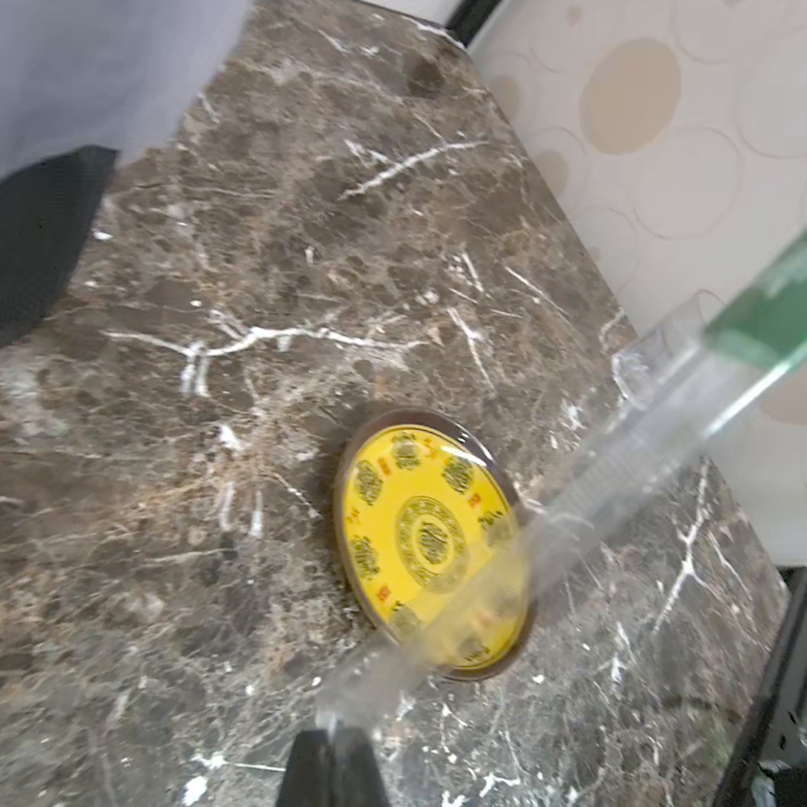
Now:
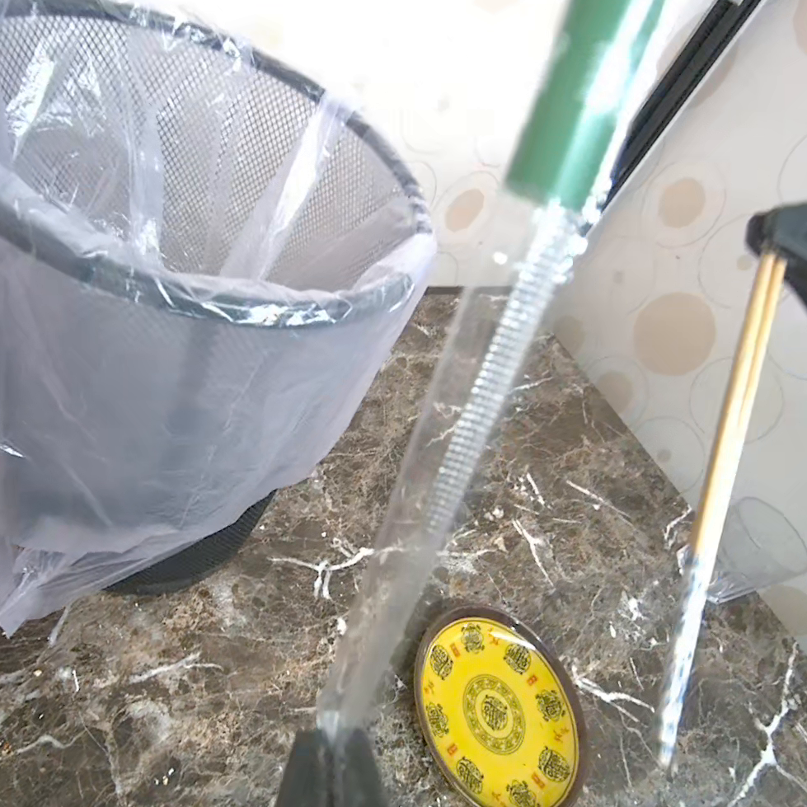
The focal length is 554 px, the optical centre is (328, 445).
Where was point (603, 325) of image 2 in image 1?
[546, 86]
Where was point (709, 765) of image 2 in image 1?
[641, 581]
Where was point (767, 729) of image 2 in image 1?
[687, 539]
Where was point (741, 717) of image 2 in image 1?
[667, 529]
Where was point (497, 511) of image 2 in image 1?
[430, 294]
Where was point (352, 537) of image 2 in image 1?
[240, 311]
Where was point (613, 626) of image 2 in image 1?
[554, 436]
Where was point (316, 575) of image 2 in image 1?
[186, 362]
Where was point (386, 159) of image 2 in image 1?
out of view
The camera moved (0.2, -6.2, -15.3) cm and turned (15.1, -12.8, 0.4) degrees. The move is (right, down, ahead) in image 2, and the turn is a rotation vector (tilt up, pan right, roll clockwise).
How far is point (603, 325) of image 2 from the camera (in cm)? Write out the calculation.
Match in image 1: (546, 86)
Lens distortion: small, but non-square pixels can throw off triangulation
Depth by eye ≈ 83.7 cm
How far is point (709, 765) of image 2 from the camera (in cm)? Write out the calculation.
Match in image 1: (641, 581)
Lens distortion: small, but non-square pixels can throw off triangulation
Depth by eye ≈ 48.5 cm
